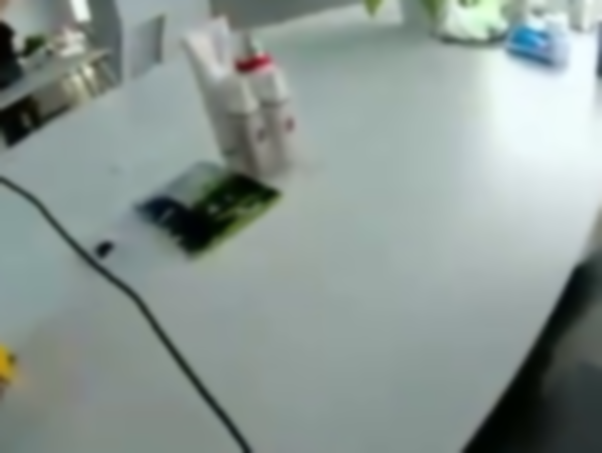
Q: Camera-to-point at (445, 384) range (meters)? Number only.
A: 0.234
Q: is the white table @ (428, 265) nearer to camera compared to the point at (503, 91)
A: yes
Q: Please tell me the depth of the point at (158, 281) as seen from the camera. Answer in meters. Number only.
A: 0.352
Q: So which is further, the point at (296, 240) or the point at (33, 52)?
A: point at (33, 52)
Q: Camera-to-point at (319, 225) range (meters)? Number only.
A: 0.379
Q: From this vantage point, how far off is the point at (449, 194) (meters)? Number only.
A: 0.387
